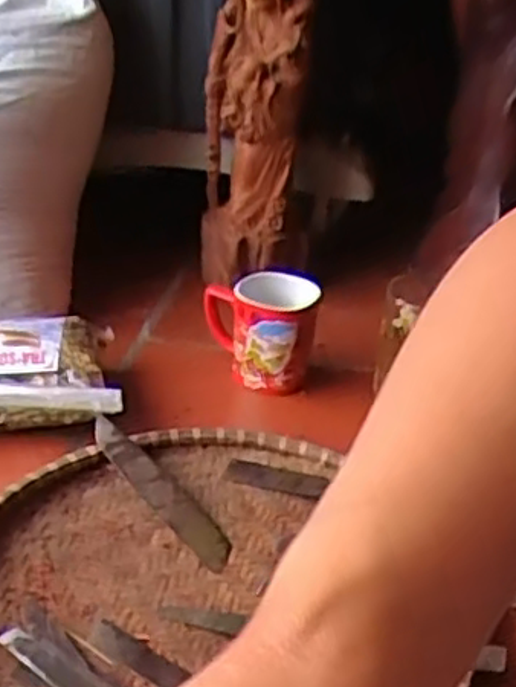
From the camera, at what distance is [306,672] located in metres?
0.152

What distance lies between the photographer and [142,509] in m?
0.661

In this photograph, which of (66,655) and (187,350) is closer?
(66,655)

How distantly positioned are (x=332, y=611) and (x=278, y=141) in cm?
78.2

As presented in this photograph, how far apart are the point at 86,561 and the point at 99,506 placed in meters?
0.057

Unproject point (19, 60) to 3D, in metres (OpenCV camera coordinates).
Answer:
(-0.215, -0.255, 0.864)

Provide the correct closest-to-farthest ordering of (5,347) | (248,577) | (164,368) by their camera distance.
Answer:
(248,577)
(5,347)
(164,368)

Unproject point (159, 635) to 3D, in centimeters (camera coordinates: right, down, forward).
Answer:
(-6.2, 18.4, 56.3)

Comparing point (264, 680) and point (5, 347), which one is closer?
point (264, 680)

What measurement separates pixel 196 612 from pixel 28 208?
1.664 ft

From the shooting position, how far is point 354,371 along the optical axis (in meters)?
0.858

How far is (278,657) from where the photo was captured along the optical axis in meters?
0.155

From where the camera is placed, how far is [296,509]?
668mm

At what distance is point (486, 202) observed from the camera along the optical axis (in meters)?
0.949

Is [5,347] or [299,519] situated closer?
[299,519]

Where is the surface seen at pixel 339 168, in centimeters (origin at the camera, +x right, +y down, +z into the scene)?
(8.9, -18.7, 99.4)

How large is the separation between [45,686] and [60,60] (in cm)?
59.3

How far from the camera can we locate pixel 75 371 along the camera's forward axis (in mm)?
735

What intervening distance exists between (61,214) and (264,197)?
25.0cm

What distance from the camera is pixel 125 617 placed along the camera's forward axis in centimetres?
57.8

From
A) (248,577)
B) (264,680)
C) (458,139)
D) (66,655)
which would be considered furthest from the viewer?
(458,139)

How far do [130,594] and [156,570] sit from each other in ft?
0.096

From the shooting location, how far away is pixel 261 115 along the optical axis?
89.0cm
